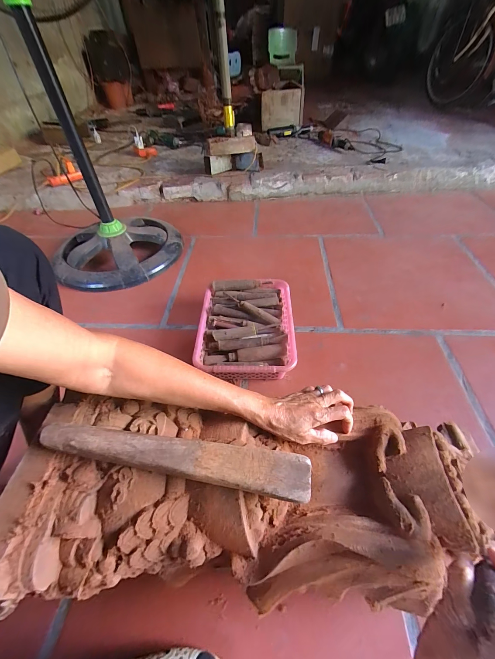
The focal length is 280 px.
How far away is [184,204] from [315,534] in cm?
145.5

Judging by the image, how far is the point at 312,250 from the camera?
107.4cm

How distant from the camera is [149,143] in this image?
1872mm

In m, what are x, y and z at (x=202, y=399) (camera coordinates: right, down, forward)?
(-0.062, 0.096, 0.378)

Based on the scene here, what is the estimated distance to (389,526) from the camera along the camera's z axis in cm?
35.0

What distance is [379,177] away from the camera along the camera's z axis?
1339 millimetres

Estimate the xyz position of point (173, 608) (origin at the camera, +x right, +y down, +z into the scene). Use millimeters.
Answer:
(-113, 427, 424)

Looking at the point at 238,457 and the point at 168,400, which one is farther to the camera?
the point at 168,400

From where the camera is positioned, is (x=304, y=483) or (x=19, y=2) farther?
(x=19, y=2)

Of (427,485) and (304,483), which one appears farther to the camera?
(427,485)

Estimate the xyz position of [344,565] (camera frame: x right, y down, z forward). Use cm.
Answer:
(11.8, 28.9, 33.7)

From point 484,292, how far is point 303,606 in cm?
92.0

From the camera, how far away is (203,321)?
0.718 meters

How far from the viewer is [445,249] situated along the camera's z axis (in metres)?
1.023

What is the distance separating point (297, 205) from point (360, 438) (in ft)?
3.930

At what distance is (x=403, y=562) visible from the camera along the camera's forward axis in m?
0.326

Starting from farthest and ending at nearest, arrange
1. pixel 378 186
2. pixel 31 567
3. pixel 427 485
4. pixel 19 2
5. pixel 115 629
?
pixel 378 186 > pixel 19 2 > pixel 115 629 > pixel 427 485 > pixel 31 567

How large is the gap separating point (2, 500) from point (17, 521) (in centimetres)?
3.5

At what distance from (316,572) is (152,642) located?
268 millimetres

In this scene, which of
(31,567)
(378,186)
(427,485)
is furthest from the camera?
(378,186)

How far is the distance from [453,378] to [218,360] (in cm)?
56.3

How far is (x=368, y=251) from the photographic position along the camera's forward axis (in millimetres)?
1004

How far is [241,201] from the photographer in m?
1.401
